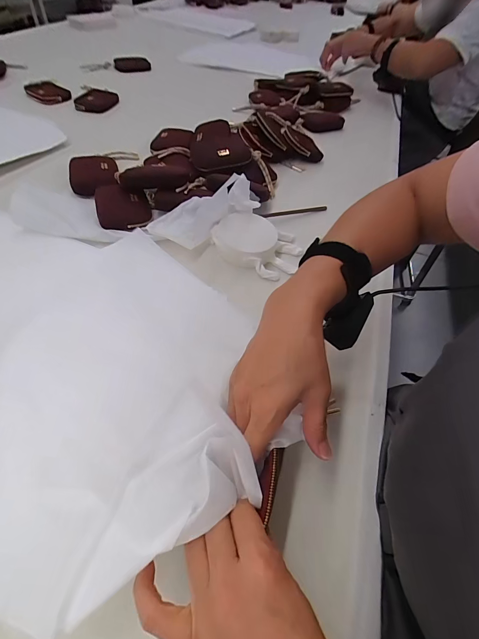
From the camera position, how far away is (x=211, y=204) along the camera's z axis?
488mm

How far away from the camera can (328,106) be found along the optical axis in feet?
2.97

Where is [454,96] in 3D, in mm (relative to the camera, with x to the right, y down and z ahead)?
(657, -684, 949)

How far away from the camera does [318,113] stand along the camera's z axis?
0.87m

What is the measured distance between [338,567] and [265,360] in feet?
0.65

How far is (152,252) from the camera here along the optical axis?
436 mm

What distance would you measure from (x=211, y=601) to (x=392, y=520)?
0.448ft

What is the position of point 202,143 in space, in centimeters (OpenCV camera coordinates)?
(-7.9, -38.0, 67.2)

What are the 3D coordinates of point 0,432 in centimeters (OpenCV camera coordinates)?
(-21.5, 10.2, 28.0)

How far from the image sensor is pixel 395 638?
0.24 meters

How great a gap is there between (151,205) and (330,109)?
0.70 m

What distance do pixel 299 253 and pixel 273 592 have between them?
42.8cm

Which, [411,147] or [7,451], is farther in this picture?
[411,147]

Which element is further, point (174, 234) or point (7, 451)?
point (174, 234)

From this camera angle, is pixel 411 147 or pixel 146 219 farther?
pixel 411 147

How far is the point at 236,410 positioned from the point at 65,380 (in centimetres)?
19.2

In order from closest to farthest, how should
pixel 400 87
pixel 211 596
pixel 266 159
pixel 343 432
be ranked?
pixel 211 596 < pixel 343 432 < pixel 266 159 < pixel 400 87

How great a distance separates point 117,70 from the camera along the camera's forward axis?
1113 millimetres

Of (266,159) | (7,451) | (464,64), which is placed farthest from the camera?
(464,64)

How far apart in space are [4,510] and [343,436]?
0.31 meters

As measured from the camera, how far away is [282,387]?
238mm

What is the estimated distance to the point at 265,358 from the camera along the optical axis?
25.1cm

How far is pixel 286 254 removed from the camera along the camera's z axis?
505mm
